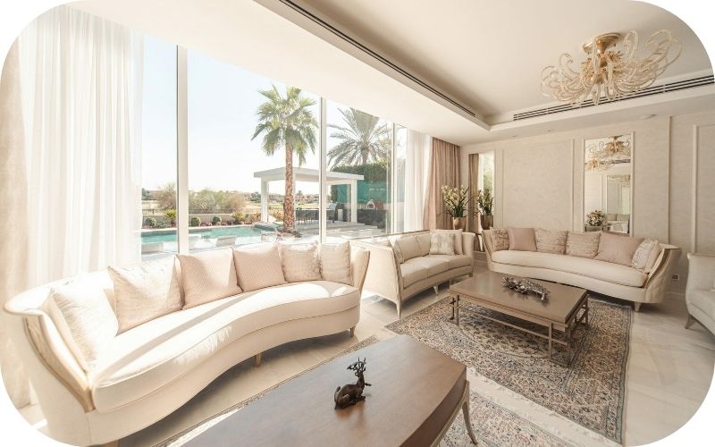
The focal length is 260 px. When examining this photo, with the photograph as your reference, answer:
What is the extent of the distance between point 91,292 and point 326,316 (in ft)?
5.13

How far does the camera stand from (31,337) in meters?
1.17

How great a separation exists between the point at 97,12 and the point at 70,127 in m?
0.83

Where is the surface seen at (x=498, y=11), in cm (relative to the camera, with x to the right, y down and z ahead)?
(116, -175, 215)

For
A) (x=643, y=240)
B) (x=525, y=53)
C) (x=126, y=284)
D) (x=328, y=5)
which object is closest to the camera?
(x=126, y=284)

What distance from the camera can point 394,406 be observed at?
3.73ft

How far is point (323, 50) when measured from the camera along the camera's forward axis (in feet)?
7.34

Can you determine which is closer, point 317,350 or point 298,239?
point 317,350

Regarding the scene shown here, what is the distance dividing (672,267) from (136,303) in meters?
5.35

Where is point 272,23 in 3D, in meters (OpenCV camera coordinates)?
(-0.62, -1.45, 1.90)

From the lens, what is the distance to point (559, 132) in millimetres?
4719

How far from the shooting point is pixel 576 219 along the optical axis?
15.1 feet

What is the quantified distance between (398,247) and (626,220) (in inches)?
147

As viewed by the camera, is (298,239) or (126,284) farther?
(298,239)

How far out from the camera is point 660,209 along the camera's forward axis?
152 inches

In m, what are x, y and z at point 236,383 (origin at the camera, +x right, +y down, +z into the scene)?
(-0.87, 1.15, 1.89)

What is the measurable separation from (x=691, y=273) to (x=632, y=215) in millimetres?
1884

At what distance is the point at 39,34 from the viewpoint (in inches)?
69.3

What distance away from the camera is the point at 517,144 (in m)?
5.17

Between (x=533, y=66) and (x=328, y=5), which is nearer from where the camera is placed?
(x=328, y=5)

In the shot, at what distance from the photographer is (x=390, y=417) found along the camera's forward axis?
1077 millimetres

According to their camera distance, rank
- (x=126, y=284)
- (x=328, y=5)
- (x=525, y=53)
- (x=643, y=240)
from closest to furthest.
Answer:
1. (x=126, y=284)
2. (x=328, y=5)
3. (x=525, y=53)
4. (x=643, y=240)

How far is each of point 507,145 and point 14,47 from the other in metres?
6.34
